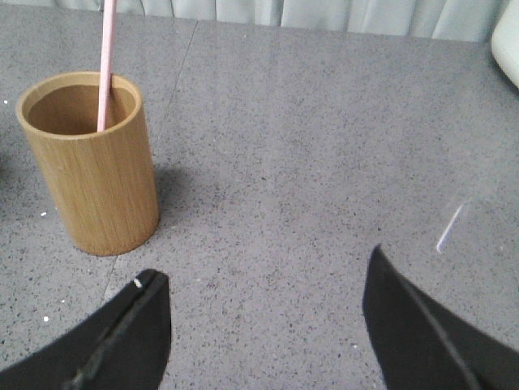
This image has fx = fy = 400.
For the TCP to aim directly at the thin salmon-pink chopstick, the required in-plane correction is 11.1 cm left and 8.2 cm up.
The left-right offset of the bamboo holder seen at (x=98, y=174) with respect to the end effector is 11.4 cm left.
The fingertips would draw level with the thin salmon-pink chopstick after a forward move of 21.3 cm.
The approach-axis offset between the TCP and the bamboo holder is 16.4 cm.
